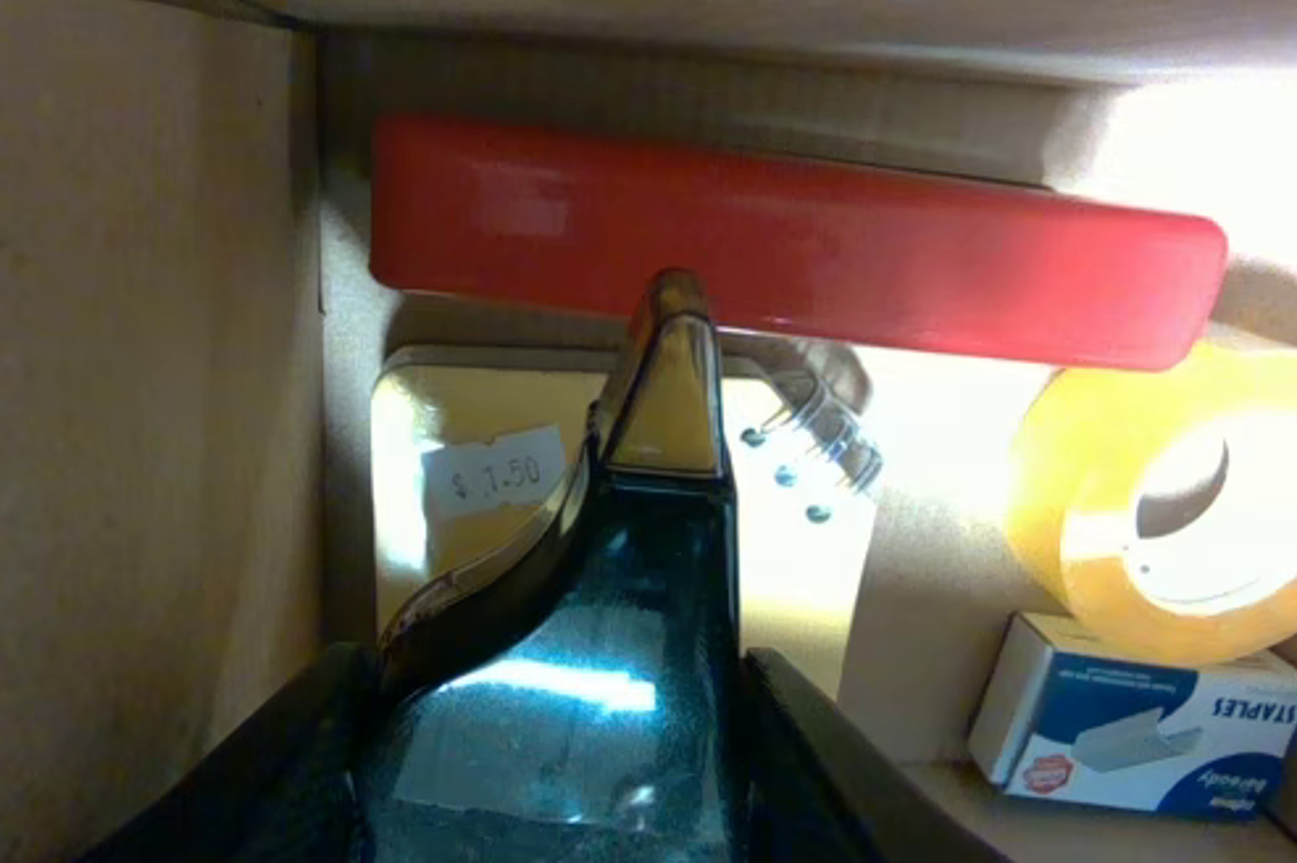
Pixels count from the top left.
(1) Pulling the yellow tape roll seen at (1198, 595) to centre it in the picture: is the trailing edge its left or right side?
Solution: Right
(2) When handing tools across in bottom-to-top image order, which of the yellow tape roll seen at (1198, 595) or the long red bar seen at (530, 217) passes over first?
Solution: The yellow tape roll
(3) Suppose the robot is aiming for the yellow tape roll seen at (1198, 595) but is positioned above the long red bar seen at (530, 217) by mistake. To fix this, should it move left or right?
Solution: Right
